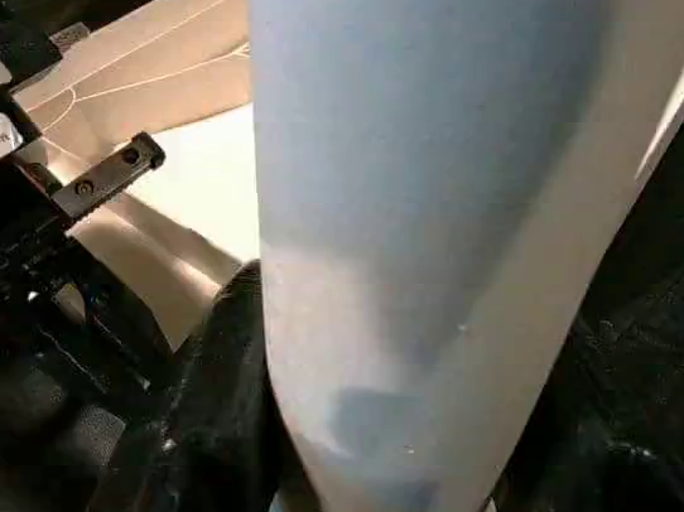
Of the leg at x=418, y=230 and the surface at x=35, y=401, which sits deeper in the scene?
The surface at x=35, y=401
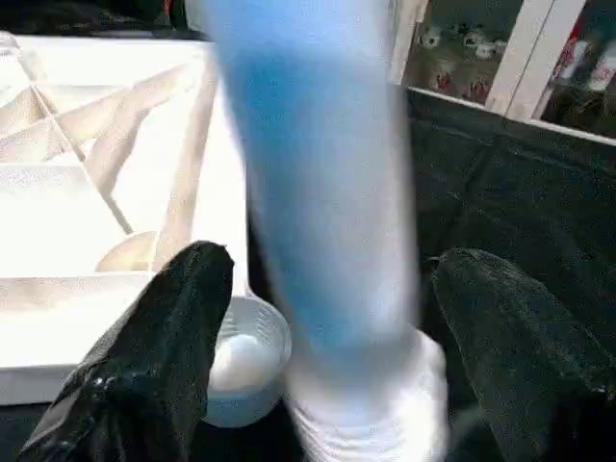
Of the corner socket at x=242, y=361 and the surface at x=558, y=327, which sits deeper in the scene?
The corner socket at x=242, y=361
